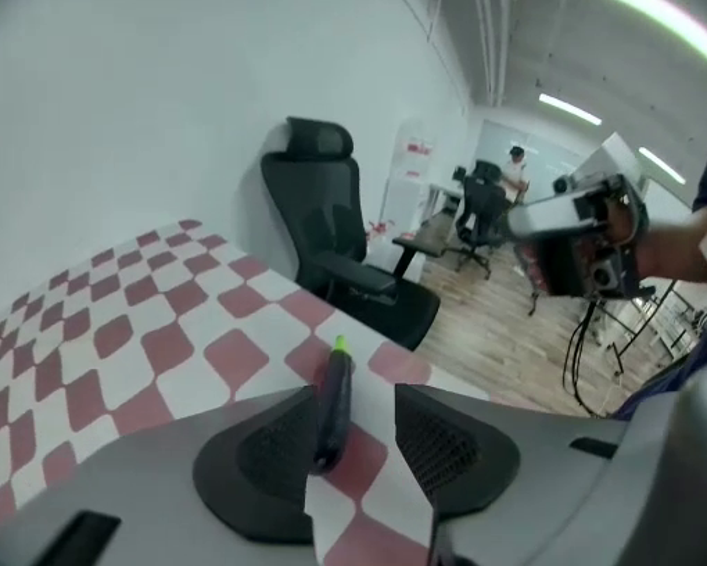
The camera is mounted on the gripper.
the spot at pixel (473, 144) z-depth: 143.7 inches
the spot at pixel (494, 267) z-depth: 94.1 inches
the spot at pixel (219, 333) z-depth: 10.6 inches
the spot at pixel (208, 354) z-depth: 9.4 inches
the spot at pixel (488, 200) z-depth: 67.4 inches
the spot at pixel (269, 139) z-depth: 26.7 inches
